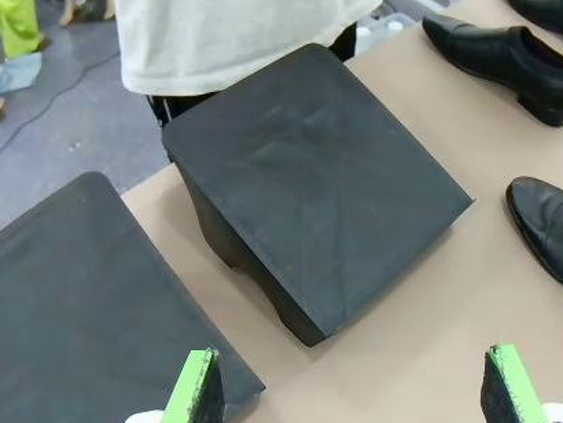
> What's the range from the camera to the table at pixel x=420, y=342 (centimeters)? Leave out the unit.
46.8
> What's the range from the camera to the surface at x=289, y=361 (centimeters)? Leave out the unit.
46.4
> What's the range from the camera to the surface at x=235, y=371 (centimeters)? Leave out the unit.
39.4
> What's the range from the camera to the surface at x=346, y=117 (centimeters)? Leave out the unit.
50.2
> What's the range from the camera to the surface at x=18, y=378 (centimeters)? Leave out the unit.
36.0
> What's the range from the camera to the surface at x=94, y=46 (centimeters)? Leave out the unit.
216.6
